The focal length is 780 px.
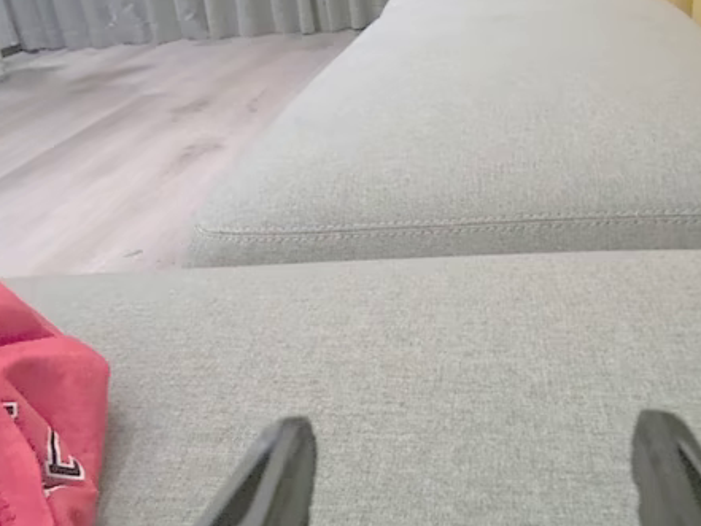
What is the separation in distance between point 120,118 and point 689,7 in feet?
5.683

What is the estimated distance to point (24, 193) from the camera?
6.542ft

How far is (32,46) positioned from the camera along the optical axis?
4196mm

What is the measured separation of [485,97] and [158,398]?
1.680 feet

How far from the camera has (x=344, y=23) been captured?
383.8cm

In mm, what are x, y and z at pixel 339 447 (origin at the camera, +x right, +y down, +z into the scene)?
(-4, 60, 252)

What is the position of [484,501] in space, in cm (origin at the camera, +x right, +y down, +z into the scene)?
(3.9, 7.0, 22.0)

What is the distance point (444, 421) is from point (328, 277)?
16.0 cm

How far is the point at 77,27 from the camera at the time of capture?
4.119 m

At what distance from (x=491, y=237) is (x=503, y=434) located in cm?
32.7

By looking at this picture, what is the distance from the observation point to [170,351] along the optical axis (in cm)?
33.2

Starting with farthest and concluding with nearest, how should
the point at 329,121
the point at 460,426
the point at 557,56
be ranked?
the point at 557,56
the point at 329,121
the point at 460,426

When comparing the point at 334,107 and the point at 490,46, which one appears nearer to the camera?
the point at 334,107

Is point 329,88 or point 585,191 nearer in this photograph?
point 585,191

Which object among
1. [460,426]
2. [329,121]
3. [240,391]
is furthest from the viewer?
[329,121]

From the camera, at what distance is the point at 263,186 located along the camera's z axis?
641 mm

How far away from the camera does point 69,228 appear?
1.720 metres

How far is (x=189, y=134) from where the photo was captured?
232.2cm

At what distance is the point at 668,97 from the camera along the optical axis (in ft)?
2.254

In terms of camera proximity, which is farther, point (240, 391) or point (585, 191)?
point (585, 191)

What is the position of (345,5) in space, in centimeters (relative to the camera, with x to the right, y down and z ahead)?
(-0.6, -116.5, 381.0)

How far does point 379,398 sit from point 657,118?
0.465 metres

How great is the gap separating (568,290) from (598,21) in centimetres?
80.9
